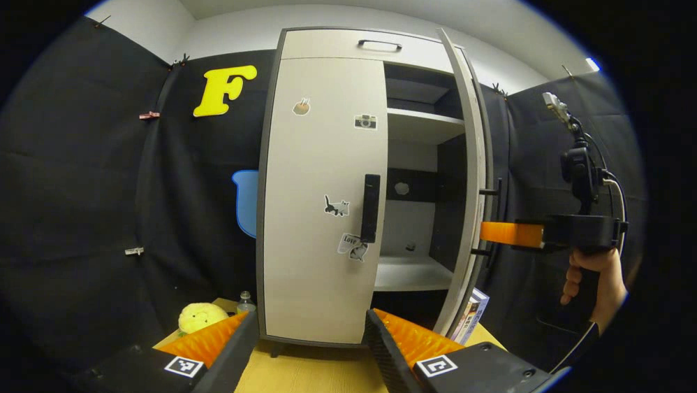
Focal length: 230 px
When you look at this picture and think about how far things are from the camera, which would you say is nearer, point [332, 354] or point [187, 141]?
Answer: Point [332, 354]
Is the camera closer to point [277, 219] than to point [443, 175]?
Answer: Yes
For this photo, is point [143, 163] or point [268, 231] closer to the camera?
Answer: Point [268, 231]
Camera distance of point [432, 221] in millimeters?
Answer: About 780mm
